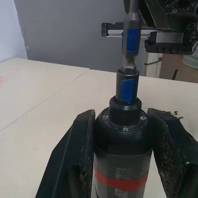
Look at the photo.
Depth of the electric screwdriver @ (124,152) from the viewer? Give it in cm.
Approximately 8 cm
For this image, determine the depth of the spot at (103,129). Give it in cm.
Approximately 8 cm
The spot at (57,93) — depth? Give it in cm.
Approximately 41 cm
